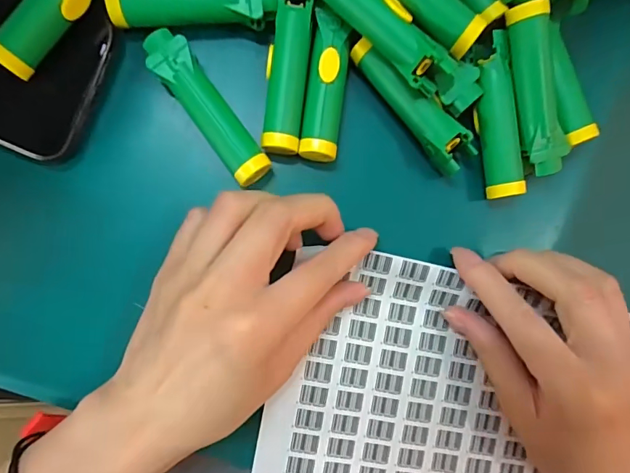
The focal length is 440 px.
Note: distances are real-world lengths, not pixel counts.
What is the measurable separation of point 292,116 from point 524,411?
189 mm

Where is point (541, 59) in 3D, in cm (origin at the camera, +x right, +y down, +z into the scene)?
(11.1, -8.6, 22.2)

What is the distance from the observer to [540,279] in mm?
200

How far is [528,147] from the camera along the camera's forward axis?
227 mm

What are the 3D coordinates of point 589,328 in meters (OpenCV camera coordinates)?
(0.121, 0.041, 0.187)

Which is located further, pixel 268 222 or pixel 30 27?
pixel 30 27

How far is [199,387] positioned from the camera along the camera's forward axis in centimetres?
17.8

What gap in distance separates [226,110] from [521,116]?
150 mm

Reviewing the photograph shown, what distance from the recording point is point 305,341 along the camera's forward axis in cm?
21.3

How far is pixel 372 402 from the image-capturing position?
0.764ft

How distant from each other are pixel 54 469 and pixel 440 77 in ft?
0.852

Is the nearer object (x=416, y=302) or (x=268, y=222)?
(x=268, y=222)

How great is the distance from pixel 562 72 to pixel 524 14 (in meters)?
0.036

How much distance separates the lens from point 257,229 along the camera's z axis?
18.3 centimetres

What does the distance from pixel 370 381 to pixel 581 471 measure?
109mm

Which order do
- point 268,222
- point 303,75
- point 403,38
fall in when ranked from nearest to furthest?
point 268,222 → point 403,38 → point 303,75

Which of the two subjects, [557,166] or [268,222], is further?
[557,166]

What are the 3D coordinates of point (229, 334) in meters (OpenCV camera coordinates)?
(-0.034, 0.039, 0.171)

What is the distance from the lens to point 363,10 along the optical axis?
0.695 ft

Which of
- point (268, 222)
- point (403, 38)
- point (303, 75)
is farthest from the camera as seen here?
point (303, 75)

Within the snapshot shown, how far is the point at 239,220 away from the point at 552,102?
16.7cm

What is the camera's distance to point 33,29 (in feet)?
0.702

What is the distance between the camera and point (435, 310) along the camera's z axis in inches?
9.37
